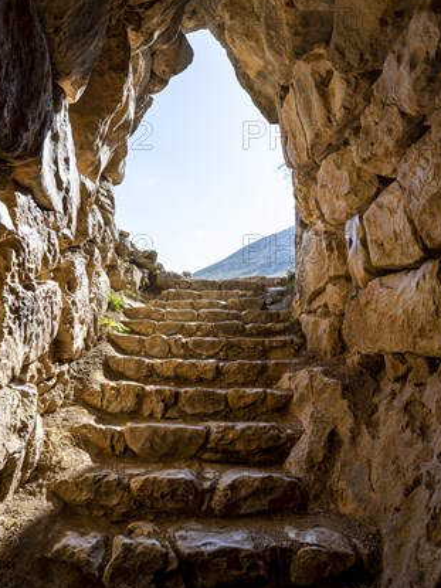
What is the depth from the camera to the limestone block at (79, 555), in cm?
215.8
